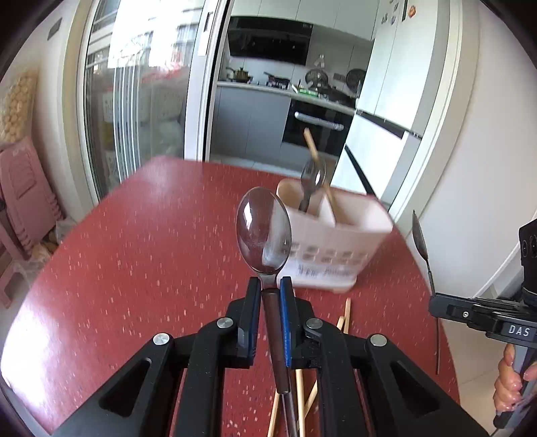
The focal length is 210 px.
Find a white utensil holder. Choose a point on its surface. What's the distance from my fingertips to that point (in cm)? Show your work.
Where the fingertips would meet: pixel (270, 283), depth: about 13.1 cm
White utensil holder: pixel (332, 244), depth: about 24.1 cm
Ahead = object depth - fingertip depth = 24.1 - 13.1 = 11.0 cm
Right of the fingertips: about 7.4 cm
Down from the fingertips: about -1.7 cm
Straight-line distance = sqrt(ahead^2 + right^2 + down^2) = sqrt(11.0^2 + 7.4^2 + (-1.7)^2) = 13.4 cm
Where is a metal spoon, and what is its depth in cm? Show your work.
Pixel: (312, 178)
Opposite edges: (301, 181), (321, 186)
Apparent size = sqrt((321 - 301)^2 + (186 - 181)^2) = 21 px
Actual size: about 2.8 cm
Depth = focal length * actual size / apparent size = 210 * 2.8 / 21 = 28.0 cm
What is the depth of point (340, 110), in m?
1.58
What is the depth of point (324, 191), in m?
0.27
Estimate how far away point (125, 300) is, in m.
0.22
